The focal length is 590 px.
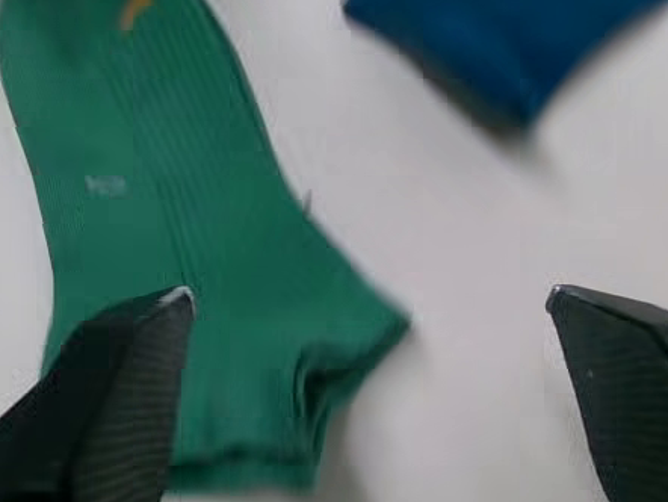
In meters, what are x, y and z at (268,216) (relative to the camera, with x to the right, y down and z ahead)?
(-0.021, -0.010, 0.184)

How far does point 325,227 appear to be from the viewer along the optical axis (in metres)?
0.193

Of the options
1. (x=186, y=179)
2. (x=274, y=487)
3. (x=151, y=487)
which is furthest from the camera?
(x=186, y=179)

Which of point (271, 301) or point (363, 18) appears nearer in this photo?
point (271, 301)

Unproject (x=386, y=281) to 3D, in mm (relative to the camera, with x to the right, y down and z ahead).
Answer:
(16, 10, 181)

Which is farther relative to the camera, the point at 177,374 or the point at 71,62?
the point at 71,62

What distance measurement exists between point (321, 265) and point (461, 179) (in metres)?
0.058

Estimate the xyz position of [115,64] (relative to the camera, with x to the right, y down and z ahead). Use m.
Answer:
(-0.083, -0.071, 0.221)

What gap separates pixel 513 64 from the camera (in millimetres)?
192

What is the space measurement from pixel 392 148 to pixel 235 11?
0.096 metres

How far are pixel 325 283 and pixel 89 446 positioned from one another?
0.373 feet

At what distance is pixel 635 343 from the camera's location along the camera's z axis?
0.252ft

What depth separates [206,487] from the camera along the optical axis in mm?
149

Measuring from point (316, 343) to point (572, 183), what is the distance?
100 millimetres

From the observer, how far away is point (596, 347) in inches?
3.48

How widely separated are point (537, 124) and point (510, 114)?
2.0cm

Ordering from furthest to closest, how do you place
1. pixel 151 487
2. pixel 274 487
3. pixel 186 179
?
pixel 186 179, pixel 274 487, pixel 151 487

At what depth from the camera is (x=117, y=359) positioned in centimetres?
6.9

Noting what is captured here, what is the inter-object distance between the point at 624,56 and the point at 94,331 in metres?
0.213

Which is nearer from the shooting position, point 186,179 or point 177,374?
point 177,374

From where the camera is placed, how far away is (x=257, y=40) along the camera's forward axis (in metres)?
0.233

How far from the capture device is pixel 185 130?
0.203 metres

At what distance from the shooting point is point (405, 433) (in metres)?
0.158
